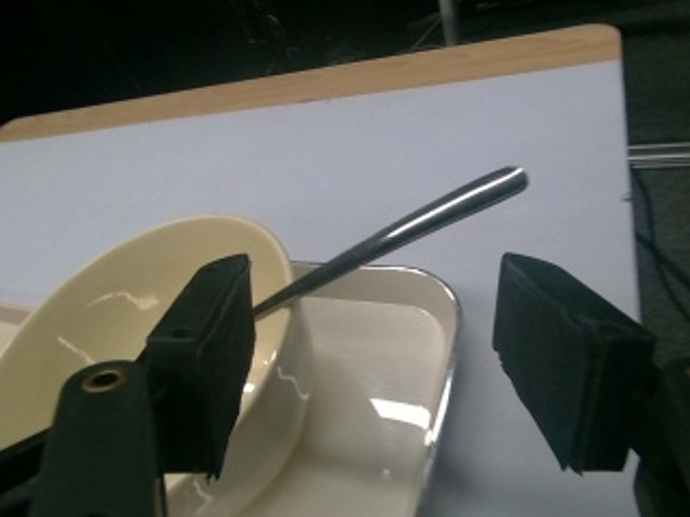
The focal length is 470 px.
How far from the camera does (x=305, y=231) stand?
0.275 metres

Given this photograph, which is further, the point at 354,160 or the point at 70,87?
the point at 70,87

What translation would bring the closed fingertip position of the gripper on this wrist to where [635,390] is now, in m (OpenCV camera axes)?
(0.035, 0.012, -0.045)

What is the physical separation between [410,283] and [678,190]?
42.93 inches

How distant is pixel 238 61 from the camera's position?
5.483ft

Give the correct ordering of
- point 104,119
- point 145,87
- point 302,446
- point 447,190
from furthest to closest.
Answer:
point 145,87, point 104,119, point 447,190, point 302,446

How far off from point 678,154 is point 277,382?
1.271 meters

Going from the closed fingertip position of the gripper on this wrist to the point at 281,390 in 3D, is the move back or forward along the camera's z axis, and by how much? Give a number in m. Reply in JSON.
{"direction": "forward", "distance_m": 0.029}

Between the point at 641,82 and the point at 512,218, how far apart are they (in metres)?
1.367

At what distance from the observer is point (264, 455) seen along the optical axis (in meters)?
0.144

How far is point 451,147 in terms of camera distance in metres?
0.285

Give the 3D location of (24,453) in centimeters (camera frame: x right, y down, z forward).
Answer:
(-4.3, 2.6, 6.1)

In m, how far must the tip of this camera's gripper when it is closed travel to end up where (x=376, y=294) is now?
0.107

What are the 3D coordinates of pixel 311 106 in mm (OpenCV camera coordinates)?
(-27, -122, 375)

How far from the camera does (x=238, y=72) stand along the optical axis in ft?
5.546

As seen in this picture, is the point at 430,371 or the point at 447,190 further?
the point at 447,190

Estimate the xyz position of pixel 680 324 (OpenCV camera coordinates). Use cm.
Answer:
(59.6, 11.7, 84.3)

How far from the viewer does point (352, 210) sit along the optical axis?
275 mm

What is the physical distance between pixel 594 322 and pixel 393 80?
0.367 metres

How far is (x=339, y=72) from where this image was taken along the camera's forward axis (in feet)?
1.457

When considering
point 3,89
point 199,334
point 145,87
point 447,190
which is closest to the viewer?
point 199,334

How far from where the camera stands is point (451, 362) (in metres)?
0.178

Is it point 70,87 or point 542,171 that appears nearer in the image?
point 542,171

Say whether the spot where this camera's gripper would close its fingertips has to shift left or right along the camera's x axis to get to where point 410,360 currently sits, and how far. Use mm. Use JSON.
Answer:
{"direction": "right", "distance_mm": 21}

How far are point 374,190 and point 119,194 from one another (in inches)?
8.73

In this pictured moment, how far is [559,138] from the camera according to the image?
262 mm

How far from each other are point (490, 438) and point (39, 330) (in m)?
0.178
